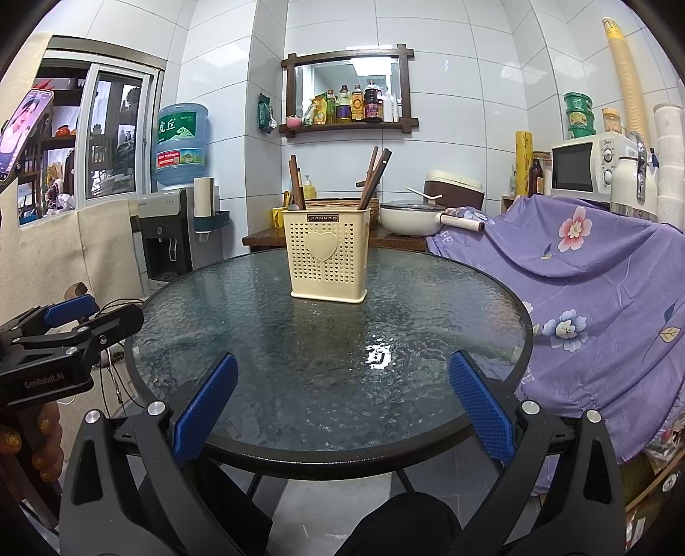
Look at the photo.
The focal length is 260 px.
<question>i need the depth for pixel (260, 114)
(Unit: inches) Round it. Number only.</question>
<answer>43</answer>
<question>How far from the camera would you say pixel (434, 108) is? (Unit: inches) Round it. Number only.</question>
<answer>46</answer>
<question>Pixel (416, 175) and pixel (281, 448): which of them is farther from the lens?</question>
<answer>pixel (416, 175)</answer>
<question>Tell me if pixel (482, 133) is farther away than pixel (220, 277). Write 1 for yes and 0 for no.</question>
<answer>1</answer>
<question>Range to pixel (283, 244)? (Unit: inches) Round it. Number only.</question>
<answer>43</answer>
